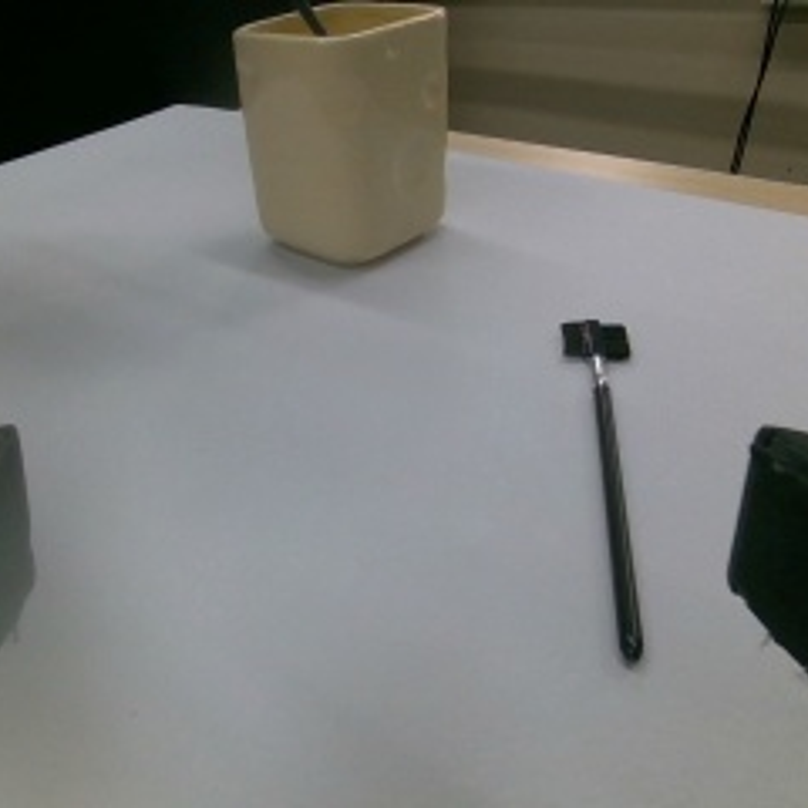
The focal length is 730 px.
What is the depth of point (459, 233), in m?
0.40
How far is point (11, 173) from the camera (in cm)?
58.0
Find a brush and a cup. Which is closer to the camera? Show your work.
Brush: pixel (597, 345), depth: about 28.8 cm
Cup: pixel (341, 92), depth: about 31.9 cm
Comparison: 28.8 < 31.9
Closer to the camera: brush
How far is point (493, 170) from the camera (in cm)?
46.9
